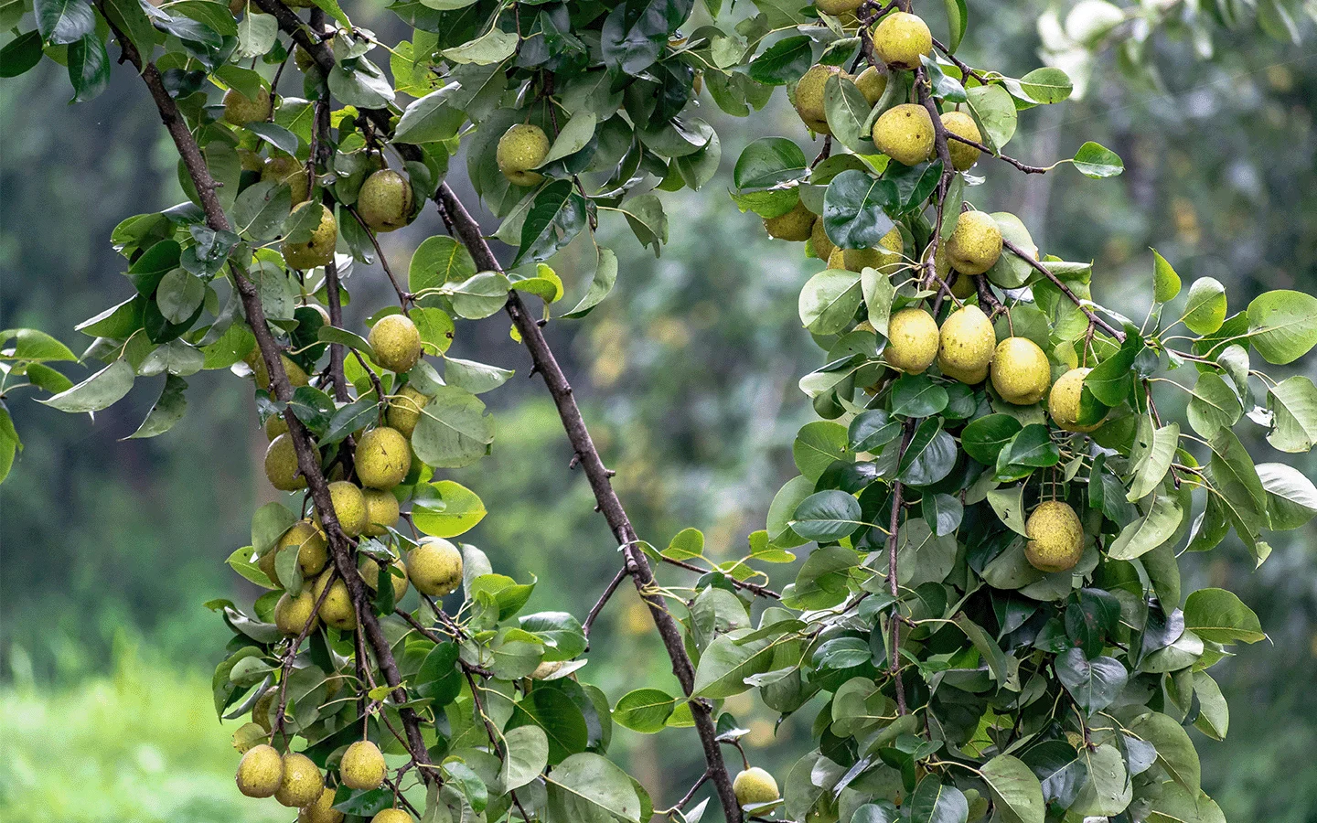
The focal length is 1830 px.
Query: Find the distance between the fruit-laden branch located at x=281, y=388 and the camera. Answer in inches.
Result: ~56.9 in.
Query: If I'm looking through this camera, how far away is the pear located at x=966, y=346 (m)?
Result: ~1.314 m.
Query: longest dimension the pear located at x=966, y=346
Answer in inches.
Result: ~2.2 in.
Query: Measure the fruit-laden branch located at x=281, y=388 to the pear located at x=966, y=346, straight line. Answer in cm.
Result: ~53.6 cm.
